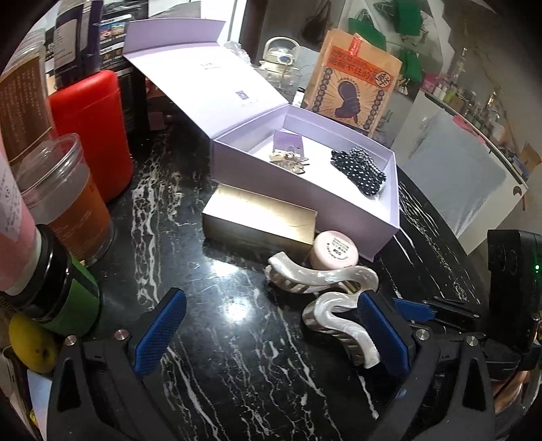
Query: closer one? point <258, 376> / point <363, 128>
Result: From the camera's viewpoint, the closer of point <258, 376> and point <363, 128> is point <258, 376>.
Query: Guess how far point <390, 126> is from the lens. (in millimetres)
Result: Measured from the camera, point <390, 126> is 1684 mm away.
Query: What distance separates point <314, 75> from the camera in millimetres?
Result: In this image, the depth of point <314, 75> is roughly 307 mm.
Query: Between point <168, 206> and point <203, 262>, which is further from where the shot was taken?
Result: Between point <203, 262> and point <168, 206>, the greater distance from the camera belongs to point <168, 206>.
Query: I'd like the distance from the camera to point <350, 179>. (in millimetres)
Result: From the look of it, point <350, 179> is 300 mm from the camera.
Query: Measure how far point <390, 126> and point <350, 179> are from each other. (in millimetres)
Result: Taking depth into account, point <390, 126> and point <350, 179> are 2027 mm apart.
